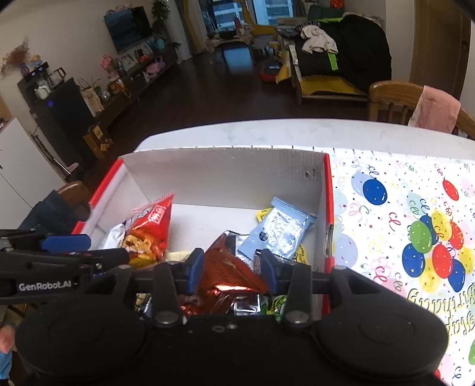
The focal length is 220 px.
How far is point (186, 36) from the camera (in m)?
3.52
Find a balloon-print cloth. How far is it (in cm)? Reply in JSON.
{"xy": [404, 212], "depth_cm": 25.8}
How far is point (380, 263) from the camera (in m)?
0.23
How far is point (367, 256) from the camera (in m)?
0.24
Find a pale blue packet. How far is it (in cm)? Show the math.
Location: (281, 231)
Endpoints: (259, 223), (297, 247)
Apparent size = √((297 - 259)² + (247 - 223)²) = 45 px
True size ≈ 5.3 cm
Distance from the camera = focal length · true size / apparent size = 220 · 5.3 / 45 = 25.9 cm
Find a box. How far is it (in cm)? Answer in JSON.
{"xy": [220, 186], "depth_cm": 29.7}
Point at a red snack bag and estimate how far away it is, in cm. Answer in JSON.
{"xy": [147, 225], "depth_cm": 23.9}
